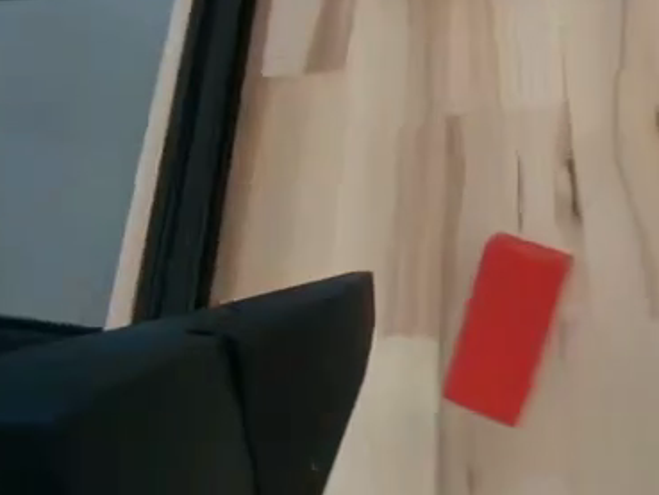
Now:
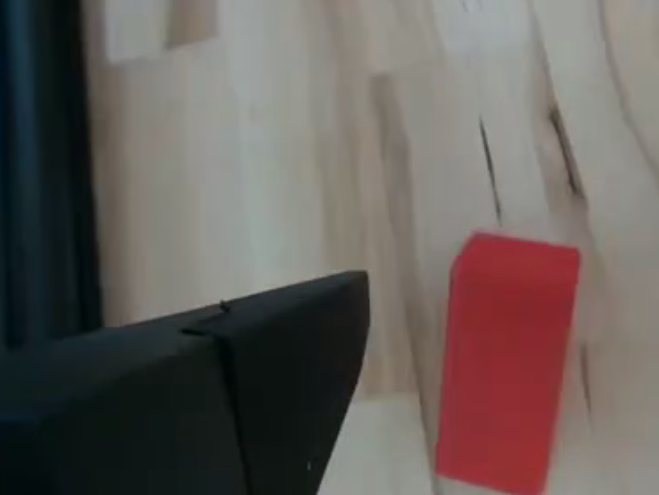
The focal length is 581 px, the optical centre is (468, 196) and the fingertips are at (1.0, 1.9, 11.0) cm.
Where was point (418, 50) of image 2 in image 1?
[483, 104]
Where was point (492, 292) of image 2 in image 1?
[504, 276]
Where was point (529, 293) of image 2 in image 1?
[530, 281]
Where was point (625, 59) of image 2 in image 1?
[625, 134]
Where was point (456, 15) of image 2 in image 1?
[514, 87]
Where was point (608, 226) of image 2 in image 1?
[594, 241]
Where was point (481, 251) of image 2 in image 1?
[500, 246]
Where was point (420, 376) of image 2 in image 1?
[444, 327]
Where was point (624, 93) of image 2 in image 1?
[620, 155]
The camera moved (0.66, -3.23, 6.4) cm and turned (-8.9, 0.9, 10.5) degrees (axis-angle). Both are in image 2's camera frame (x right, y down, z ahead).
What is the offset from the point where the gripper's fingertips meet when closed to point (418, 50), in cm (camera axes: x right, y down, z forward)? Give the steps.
Same point in image 1: (483, 104)
Lens distortion: small
Corrected for the turn = (483, 104) rotated by (8.9, -0.9, -10.5) degrees = (448, 8)
Parallax in y = 8 − 50 = -42 px
Pixels from centre = 8 − 196 = -188 px
Depth = (focal length × move down − pixels from centre × move ahead) / parallax = (581 × (-3.23) − (-188) × 6.4) / (-42) = (-1876.63 − (-1203.2)) / (-42) = -673.43 / (-42) = 16.0 cm
Right of the camera = (x − centre x) × depth / focal length = (418 − 468) × 16.0 / 581 = -1.4 cm
Down from the camera = (y − centre y) × depth / focal length = (50 − 196) × 16.0 / 581 = -4.0 cm
From the fingertips = (right, down, depth) − fingertips = (-1.4, -4.0, 16.0) − (1.0, 1.9, 11.0) = (-2.4, -5.9, 5.0) cm
Would closing now pinch that exact spot? no
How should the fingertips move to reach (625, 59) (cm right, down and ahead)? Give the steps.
Same point in image 1: (625, 134)
Lens distortion: small
Corrected for the turn = (625, 134) rotated by (8.9, -0.9, -10.5) degrees = (598, 13)
Parallax in y = 13 − 59 = -46 px
Pixels from centre = 13 − 196 = -183 px
Depth = (focal length × move down − pixels from centre × move ahead) / parallax = (581 × (-3.23) − (-183) × 6.4) / (-46) = (-1876.63 − (-1171.2)) / (-46) = -705.43 / (-46) = 15.3 cm
Right of the camera = (x − centre x) × depth / focal length = (625 − 468) × 15.3 / 581 = 4.1 cm
Down from the camera = (y − centre y) × depth / focal length = (59 − 196) × 15.3 / 581 = -3.6 cm
From the fingertips = (right, down, depth) − fingertips = (4.1, -3.6, 15.3) − (1.0, 1.9, 11.0) = (3.1, -5.5, 4.3) cm
Would closing now pinch that exact spot? no
